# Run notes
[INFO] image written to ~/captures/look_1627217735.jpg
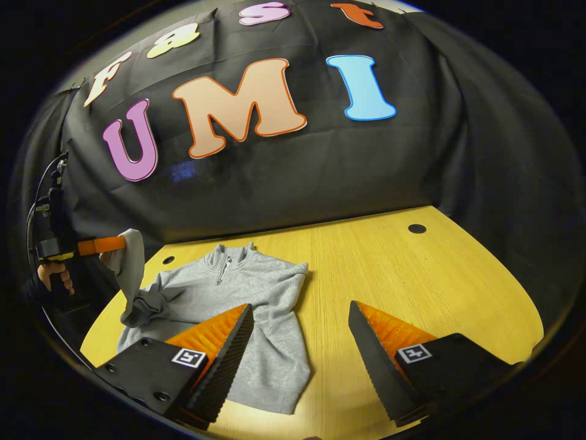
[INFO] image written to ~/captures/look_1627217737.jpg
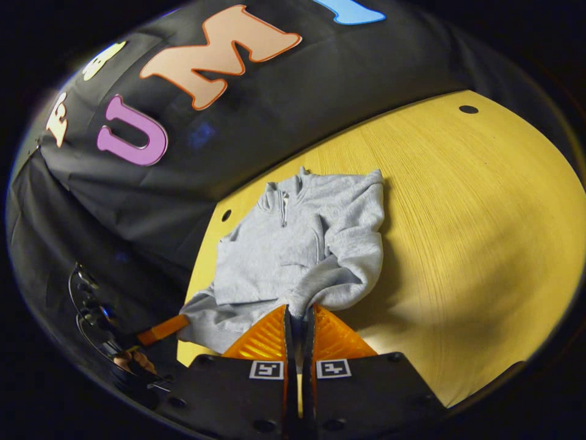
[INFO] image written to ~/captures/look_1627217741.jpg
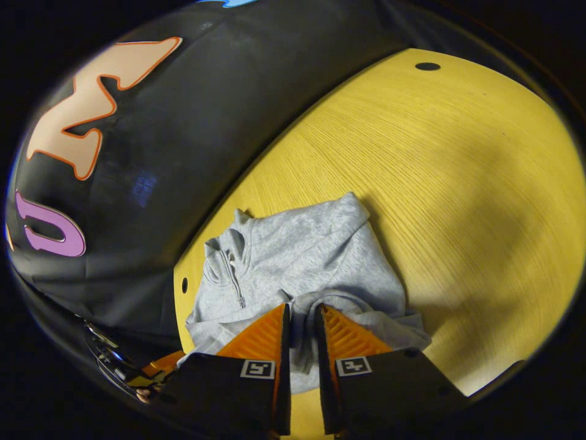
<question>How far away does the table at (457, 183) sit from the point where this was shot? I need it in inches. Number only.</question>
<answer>5.6</answer>
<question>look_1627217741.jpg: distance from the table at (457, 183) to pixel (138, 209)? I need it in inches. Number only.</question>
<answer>22.9</answer>
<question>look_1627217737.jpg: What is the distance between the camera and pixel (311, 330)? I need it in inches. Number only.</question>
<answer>4.1</answer>
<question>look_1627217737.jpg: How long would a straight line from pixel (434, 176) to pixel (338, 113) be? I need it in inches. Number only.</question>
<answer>13.0</answer>
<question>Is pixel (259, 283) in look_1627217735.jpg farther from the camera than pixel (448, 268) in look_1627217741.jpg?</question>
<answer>Yes</answer>
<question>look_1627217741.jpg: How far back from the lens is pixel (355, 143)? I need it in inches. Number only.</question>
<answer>10.0</answer>
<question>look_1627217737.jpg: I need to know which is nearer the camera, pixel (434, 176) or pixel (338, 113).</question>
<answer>pixel (434, 176)</answer>
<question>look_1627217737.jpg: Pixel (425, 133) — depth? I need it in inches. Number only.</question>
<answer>13.6</answer>
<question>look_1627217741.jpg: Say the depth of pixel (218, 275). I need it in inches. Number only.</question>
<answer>13.4</answer>
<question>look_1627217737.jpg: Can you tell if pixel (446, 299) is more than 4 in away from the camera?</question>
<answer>Yes</answer>
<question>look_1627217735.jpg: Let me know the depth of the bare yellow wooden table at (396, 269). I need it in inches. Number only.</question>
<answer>15.0</answer>
